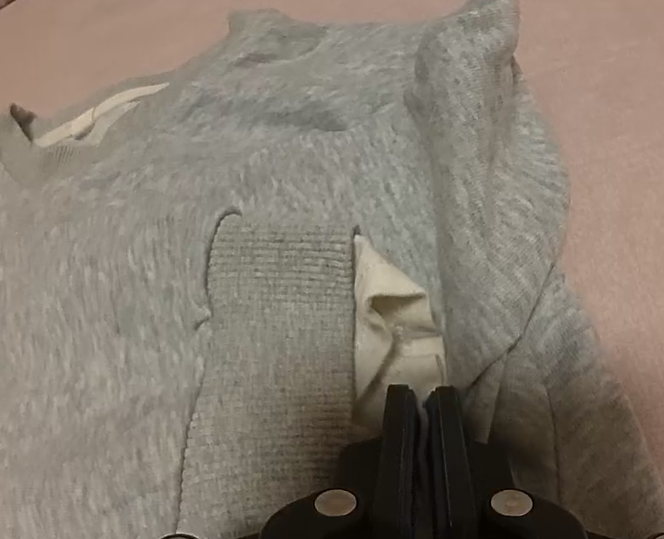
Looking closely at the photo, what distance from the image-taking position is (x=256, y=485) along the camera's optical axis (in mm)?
104

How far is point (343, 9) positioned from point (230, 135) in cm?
9.4

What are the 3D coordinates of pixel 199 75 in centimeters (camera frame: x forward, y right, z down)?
(19.7, -5.6, -7.8)

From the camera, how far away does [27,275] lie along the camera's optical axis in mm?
174

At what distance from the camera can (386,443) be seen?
0.091 meters

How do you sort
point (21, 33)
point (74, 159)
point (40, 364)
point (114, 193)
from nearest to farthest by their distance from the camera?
point (40, 364), point (114, 193), point (74, 159), point (21, 33)

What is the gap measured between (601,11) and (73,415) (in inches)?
9.64

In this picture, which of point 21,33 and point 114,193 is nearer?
point 114,193

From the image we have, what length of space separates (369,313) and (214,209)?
62 mm

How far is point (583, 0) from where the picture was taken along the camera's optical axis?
185mm

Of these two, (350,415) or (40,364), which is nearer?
(350,415)

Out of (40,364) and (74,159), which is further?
(74,159)

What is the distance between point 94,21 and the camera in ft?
1.029

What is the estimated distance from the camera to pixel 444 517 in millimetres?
75

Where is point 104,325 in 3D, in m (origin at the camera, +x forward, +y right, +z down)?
(0.145, -0.069, 0.016)

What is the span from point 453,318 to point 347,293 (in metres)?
0.026

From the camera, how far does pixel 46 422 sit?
0.135 metres

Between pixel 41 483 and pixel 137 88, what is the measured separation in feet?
0.560

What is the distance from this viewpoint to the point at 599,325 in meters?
0.114

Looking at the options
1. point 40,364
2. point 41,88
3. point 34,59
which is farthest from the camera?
point 34,59

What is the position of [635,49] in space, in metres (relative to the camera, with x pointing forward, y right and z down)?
(0.161, 0.113, -0.086)

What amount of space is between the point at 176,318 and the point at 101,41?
243 mm

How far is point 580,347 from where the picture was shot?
107 mm
